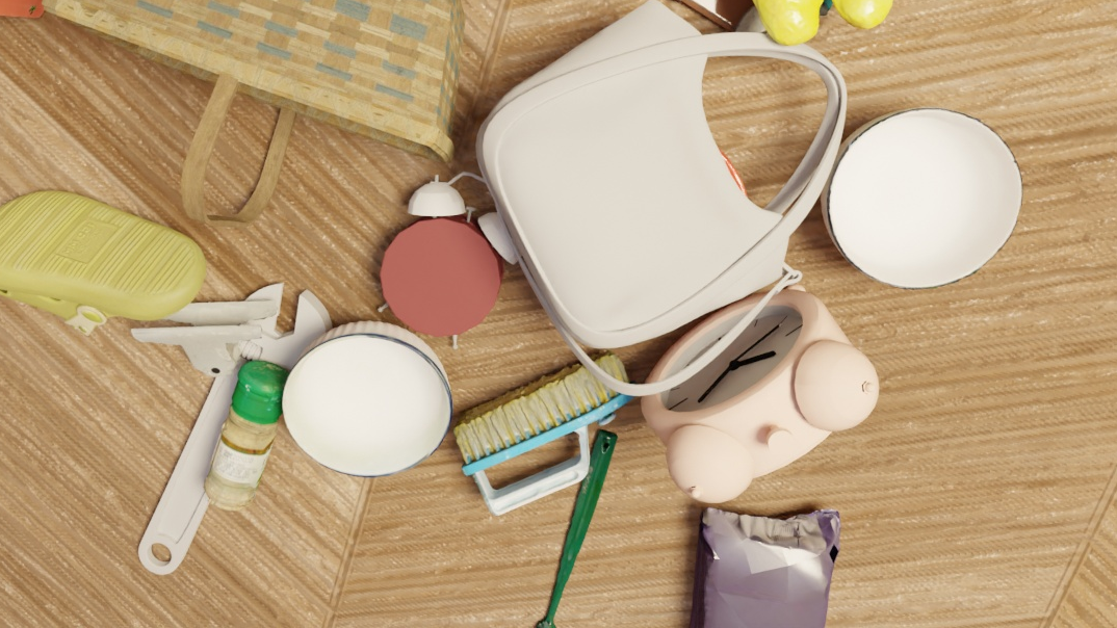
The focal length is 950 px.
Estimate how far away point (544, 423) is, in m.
0.65
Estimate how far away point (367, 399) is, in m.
0.65
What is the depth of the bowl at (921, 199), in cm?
61.2
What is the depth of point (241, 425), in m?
0.68
